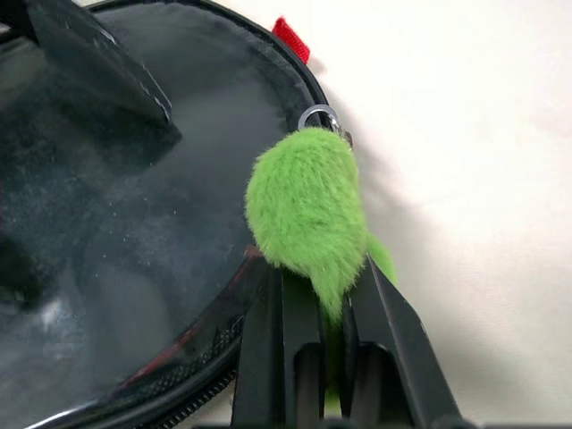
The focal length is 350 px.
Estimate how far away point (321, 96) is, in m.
0.134
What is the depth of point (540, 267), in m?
0.131
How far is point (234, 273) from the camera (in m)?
0.101
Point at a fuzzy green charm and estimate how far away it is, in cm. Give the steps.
Position in the image: (305, 209)
Edge pixels: (283, 139), (342, 304)
Apparent size = √((342 − 283)² + (304 − 139)²) = 175 px
Real size ≈ 3.6 cm
Distance = focal length × real size ÷ apparent size = 350 × 3.6 ÷ 175 = 7.2 cm
